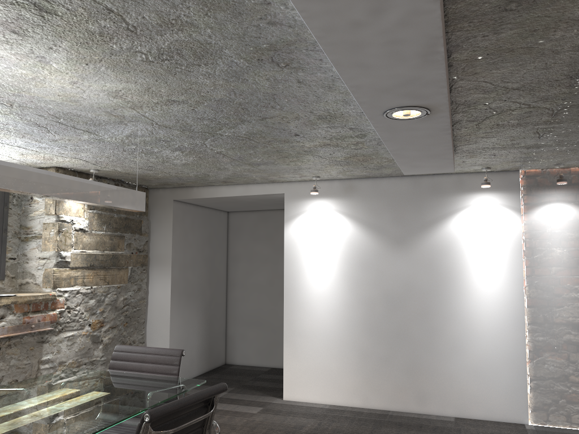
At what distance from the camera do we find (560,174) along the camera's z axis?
103 inches

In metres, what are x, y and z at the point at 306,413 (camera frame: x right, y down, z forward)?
(0.15, 1.75, 4.46)

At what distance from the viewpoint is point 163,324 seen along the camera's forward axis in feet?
17.7

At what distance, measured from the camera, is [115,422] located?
197cm

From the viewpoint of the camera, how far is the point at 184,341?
5.64 meters

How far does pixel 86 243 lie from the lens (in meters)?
4.60

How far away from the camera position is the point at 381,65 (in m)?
1.72

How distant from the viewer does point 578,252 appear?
224 cm

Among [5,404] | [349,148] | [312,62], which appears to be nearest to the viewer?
[312,62]

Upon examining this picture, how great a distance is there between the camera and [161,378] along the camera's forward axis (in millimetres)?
2721

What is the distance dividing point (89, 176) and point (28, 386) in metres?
2.53

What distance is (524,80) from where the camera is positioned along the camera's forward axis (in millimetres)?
2223

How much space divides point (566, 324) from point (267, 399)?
313 centimetres

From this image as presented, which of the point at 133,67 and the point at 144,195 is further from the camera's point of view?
the point at 144,195

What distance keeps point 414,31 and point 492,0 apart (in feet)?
1.00

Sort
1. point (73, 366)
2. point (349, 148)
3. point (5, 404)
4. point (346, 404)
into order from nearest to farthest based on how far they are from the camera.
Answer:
point (5, 404)
point (349, 148)
point (73, 366)
point (346, 404)

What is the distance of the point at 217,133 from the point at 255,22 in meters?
1.54

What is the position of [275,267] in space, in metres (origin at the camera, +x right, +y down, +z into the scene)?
(-0.19, 0.65, 6.48)

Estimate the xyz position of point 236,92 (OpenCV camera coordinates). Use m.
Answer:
(-0.25, -0.60, 2.40)

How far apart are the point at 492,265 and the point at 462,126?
6.08ft

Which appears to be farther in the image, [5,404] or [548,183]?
[548,183]

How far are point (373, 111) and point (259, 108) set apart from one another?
2.24 feet

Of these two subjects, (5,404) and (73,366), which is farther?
(73,366)
